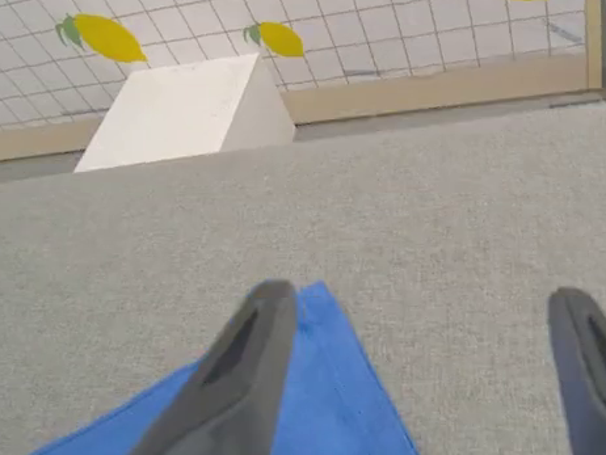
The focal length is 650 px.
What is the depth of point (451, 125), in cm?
42.8
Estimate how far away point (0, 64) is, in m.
1.012
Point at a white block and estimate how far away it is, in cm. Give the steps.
Pixel: (196, 109)
Endpoints: (103, 121), (279, 97)
Size in pixels = √((279 − 103)² + (121 − 97)²) = 178 px
Physical size ≈ 25.4 cm
Distance = focal length × physical size / size in pixels = 650 × 25.4 / 178 = 92.8 cm
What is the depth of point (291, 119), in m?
1.028
